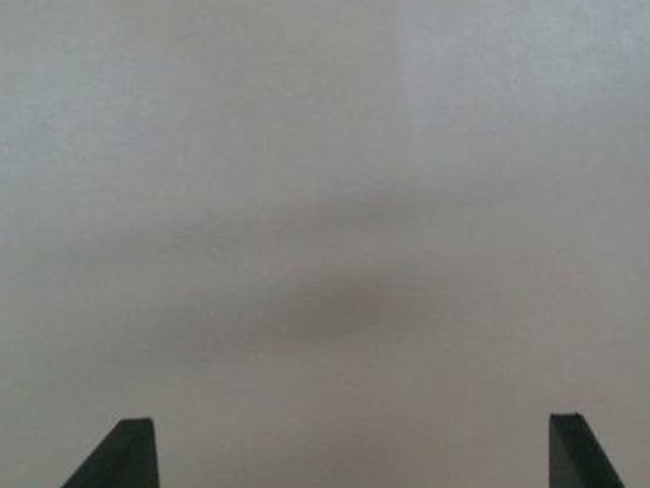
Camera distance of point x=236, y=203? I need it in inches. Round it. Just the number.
26
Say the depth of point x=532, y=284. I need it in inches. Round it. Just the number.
24
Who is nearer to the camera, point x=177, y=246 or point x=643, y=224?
point x=643, y=224
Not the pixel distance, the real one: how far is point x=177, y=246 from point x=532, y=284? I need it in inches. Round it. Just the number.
14
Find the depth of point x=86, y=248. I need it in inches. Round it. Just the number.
28
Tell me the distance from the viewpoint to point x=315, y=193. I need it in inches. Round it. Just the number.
25
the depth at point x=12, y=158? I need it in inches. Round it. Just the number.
28
